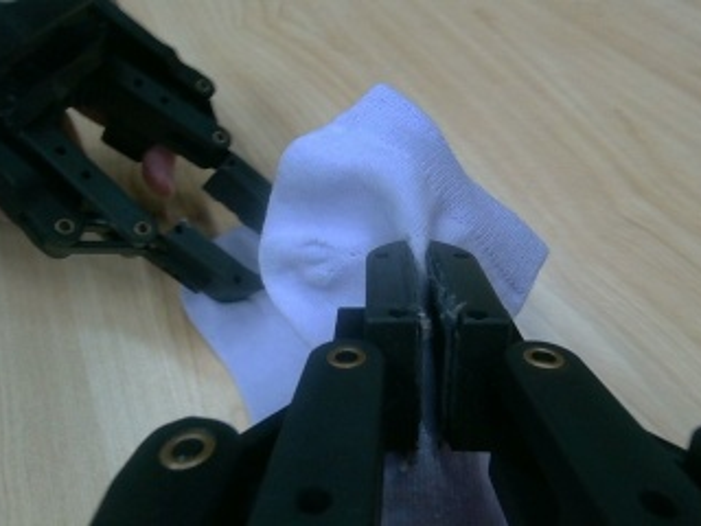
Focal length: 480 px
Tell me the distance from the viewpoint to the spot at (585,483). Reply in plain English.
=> The image puts the spot at (585,483) at a depth of 4.7 cm.
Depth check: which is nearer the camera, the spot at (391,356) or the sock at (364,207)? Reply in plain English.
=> Comparing the spot at (391,356) and the sock at (364,207), the smaller distance from the camera belongs to the spot at (391,356).
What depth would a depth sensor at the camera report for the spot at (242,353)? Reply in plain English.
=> In this image, the depth of the spot at (242,353) is roughly 18.5 cm.
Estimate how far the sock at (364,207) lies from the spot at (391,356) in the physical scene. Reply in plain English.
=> The distance from the spot at (391,356) to the sock at (364,207) is 3.6 cm.
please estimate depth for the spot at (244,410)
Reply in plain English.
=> From the viewpoint of this photo, the spot at (244,410) is 17.4 cm away.
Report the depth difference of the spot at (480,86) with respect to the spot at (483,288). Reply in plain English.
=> Measured from the camera, the spot at (480,86) sits behind the spot at (483,288) by 17.6 cm.
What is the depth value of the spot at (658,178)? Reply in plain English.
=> In this image, the depth of the spot at (658,178) is roughly 21.1 cm.
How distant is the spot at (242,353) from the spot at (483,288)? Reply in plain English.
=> The segment joining the spot at (483,288) and the spot at (242,353) has a length of 12.5 cm.
